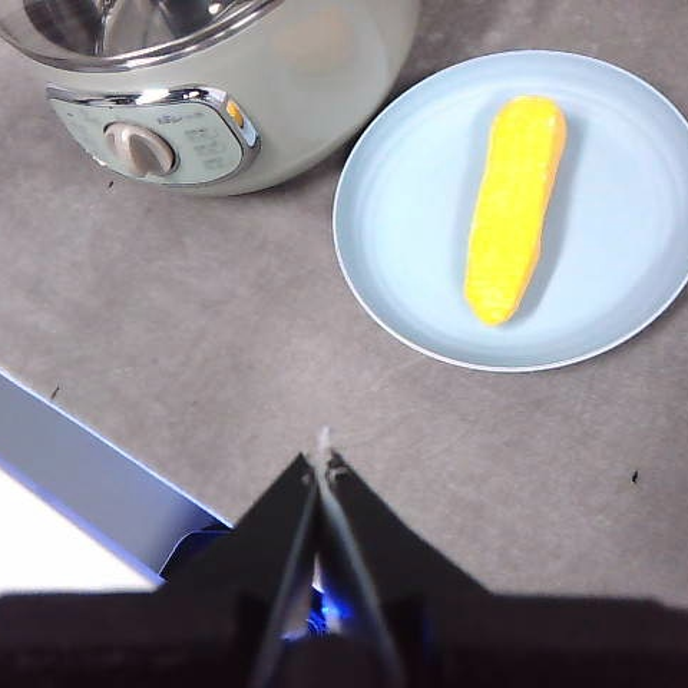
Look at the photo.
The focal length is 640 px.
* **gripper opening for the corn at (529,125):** 0.036 m
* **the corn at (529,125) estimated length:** 0.131 m
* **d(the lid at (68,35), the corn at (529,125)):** 0.277 m
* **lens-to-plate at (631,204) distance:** 0.360 m
